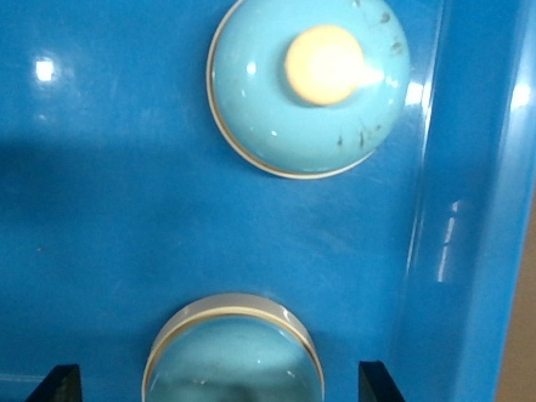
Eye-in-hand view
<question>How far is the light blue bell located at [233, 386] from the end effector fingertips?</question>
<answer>About 2.5cm straight-line.</answer>
